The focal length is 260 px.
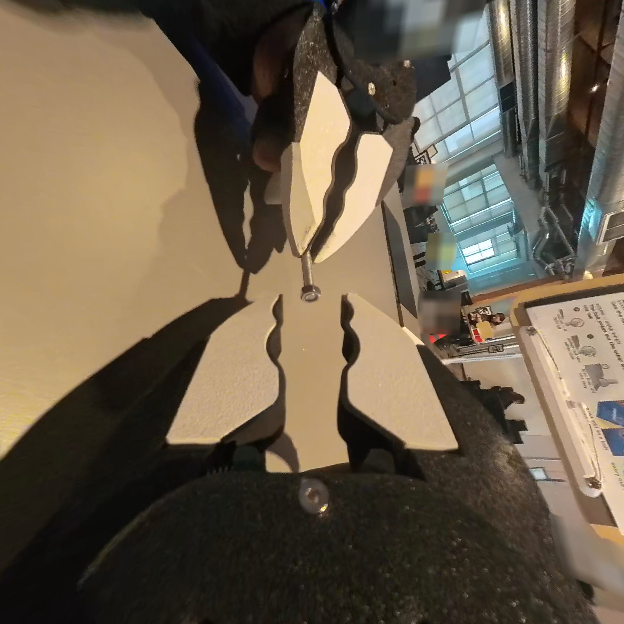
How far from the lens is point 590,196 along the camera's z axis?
3245mm

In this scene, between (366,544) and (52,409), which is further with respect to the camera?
(52,409)

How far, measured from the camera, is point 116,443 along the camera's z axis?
0.06 meters

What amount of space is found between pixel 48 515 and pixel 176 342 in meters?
0.07

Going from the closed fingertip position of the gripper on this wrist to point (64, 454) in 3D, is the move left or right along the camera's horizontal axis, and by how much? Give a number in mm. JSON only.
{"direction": "left", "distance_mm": 84}

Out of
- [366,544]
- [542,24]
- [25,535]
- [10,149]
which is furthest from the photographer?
[542,24]

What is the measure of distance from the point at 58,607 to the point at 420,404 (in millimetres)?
75

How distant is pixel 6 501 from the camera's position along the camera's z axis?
77mm

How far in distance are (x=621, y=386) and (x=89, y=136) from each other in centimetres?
57.2

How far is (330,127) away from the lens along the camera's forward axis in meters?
0.14

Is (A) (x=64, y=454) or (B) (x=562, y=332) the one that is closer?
(A) (x=64, y=454)

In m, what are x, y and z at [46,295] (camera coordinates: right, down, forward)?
(-0.098, -0.006, 0.097)

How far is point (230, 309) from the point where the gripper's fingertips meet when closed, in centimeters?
5.4

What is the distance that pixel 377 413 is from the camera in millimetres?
67

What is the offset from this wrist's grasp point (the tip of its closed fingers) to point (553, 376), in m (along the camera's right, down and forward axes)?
(0.329, 0.099, 0.212)

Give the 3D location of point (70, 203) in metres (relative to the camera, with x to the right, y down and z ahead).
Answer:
(-0.102, -0.046, 0.111)

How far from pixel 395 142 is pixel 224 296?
148 millimetres

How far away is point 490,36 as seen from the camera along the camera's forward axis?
189.27 inches

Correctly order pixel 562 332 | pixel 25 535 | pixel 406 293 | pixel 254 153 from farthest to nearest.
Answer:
pixel 406 293 → pixel 562 332 → pixel 254 153 → pixel 25 535

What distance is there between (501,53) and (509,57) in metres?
0.15

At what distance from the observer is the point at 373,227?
0.46 meters

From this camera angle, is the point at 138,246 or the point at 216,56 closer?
the point at 138,246

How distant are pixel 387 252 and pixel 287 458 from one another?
0.42 m

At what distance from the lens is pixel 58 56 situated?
0.12 meters

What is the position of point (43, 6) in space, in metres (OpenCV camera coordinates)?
(-0.128, -0.145, 0.125)

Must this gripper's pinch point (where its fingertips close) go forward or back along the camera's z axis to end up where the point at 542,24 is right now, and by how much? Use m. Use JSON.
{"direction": "forward", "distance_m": 3.307}

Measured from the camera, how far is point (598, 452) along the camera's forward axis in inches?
12.65
